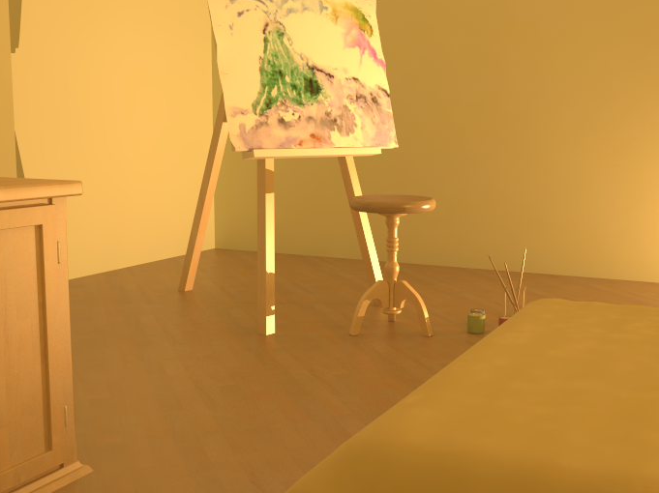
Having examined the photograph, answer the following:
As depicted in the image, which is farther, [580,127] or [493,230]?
[493,230]

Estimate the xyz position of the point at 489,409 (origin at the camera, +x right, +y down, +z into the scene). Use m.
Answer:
(0.23, 0.24, 1.25)

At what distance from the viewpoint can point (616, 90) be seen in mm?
4590

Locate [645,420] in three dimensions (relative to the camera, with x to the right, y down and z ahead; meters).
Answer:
(0.45, 0.25, 1.19)

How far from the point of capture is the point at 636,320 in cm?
181

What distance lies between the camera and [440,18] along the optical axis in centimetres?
500

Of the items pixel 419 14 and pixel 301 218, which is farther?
pixel 301 218

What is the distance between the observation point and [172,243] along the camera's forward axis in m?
5.51

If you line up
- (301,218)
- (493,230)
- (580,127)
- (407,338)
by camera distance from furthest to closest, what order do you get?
(301,218), (493,230), (580,127), (407,338)

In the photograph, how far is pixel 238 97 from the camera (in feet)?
11.2

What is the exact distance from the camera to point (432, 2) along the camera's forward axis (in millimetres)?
5009

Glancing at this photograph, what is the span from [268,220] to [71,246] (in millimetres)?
1652

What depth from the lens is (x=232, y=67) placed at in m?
3.41

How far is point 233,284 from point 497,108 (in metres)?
1.81

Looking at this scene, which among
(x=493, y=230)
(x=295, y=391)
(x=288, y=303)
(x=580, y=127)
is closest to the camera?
(x=295, y=391)

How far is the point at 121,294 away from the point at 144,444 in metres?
2.11

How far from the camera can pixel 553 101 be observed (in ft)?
15.6

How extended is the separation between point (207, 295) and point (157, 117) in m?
1.50

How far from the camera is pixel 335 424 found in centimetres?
243

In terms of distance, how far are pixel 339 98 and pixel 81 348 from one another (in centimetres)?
153

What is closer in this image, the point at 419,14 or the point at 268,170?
the point at 268,170

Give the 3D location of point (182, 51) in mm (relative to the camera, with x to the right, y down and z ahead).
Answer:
(-918, -1224, 5470)

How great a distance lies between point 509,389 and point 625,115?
11.9 feet
